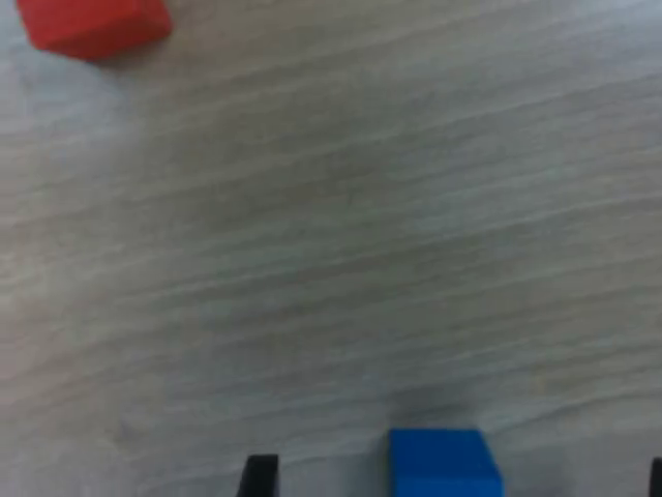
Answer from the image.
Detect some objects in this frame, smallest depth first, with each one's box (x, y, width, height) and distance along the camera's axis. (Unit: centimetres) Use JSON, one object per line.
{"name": "red cube", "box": [18, 0, 154, 60], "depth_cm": 13.7}
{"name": "blue cube", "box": [390, 429, 114, 68], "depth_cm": 15.8}

